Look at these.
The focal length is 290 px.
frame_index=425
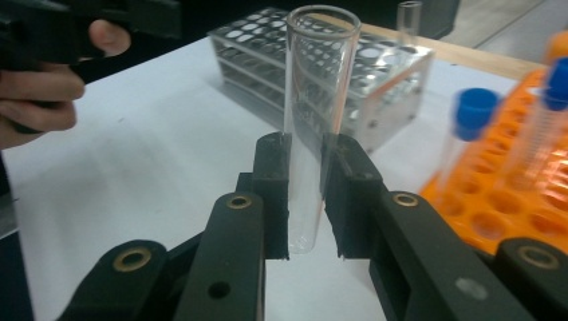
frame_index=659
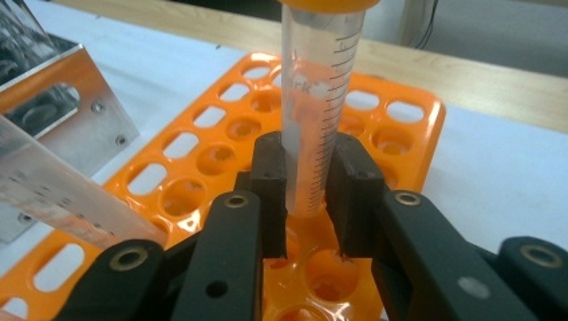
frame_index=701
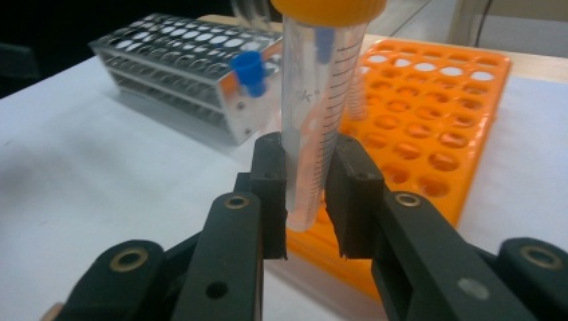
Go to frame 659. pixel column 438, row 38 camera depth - 1.462 m.
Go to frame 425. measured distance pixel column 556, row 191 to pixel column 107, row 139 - 0.414 m.
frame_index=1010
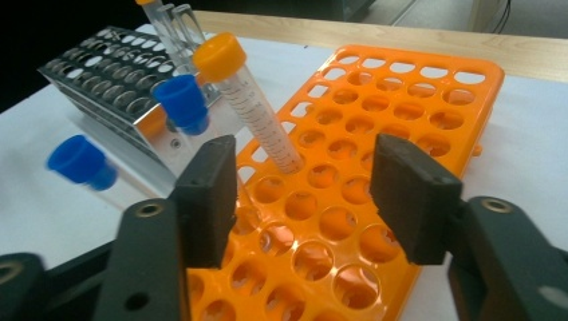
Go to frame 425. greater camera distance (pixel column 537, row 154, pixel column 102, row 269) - Pixel column 537, row 154.
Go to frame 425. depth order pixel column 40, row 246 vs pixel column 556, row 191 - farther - Pixel column 40, row 246.
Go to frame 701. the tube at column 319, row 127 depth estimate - 0.073 m.
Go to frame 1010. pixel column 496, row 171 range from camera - 0.195 m.
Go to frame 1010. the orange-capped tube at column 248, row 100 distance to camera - 0.134 m.
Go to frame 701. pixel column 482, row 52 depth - 0.261 m.
